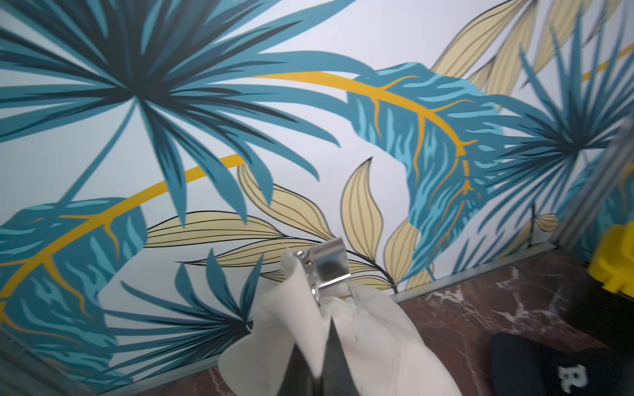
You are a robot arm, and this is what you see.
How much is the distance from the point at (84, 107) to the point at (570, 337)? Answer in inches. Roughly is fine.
Around 33 inches, point to point.
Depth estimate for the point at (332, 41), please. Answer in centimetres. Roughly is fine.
Roughly 26 centimetres.
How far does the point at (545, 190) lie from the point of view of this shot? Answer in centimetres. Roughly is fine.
54 centimetres from the camera.
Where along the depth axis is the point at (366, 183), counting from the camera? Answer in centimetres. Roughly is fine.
Somewhere near 38 centimetres.
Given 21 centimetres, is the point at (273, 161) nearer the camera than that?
No.
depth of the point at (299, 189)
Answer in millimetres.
Looks like 346 millimetres.
